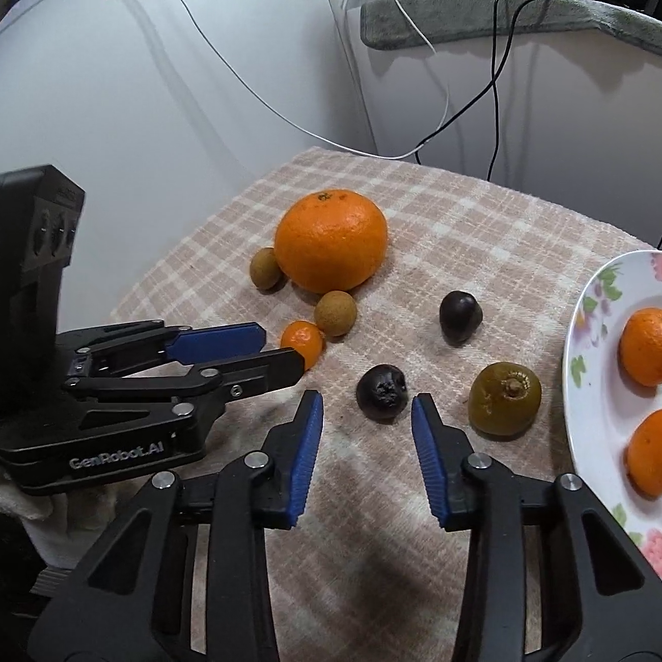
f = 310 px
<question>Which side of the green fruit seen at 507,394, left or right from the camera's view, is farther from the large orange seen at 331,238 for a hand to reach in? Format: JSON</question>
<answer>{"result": "right"}</answer>
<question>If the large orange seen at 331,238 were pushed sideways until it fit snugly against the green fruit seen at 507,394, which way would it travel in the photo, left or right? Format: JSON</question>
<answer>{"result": "right"}</answer>
